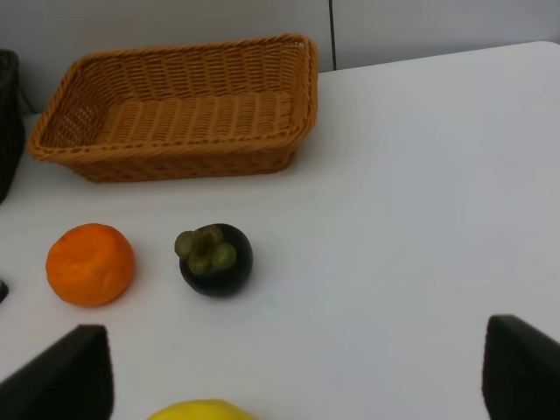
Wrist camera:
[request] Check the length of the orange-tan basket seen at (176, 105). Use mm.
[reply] About 292 mm.
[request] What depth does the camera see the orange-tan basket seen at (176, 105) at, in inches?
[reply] About 26.5 in.
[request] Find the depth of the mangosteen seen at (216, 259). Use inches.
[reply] About 16.6 in.
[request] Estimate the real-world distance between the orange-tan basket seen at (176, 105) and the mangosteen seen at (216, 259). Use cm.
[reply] About 31.5 cm.
